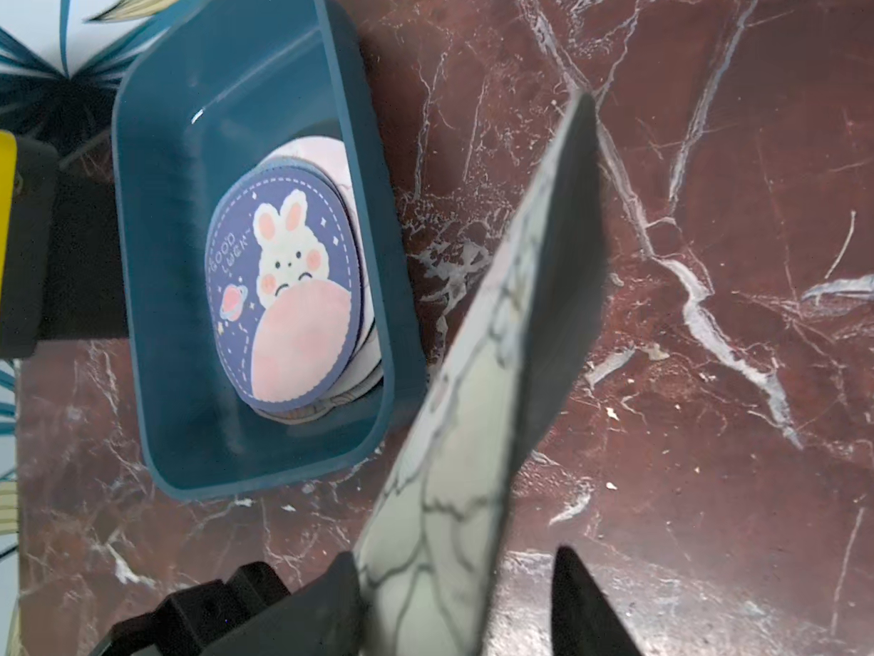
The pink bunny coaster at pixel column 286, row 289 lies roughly 30.8 cm from the fingertips.
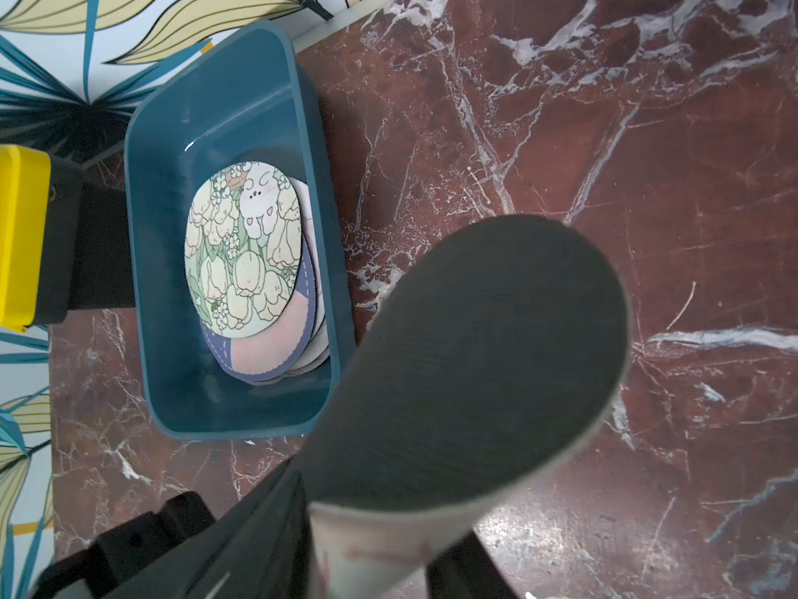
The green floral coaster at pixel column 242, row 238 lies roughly 30.9 cm from the fingertips.
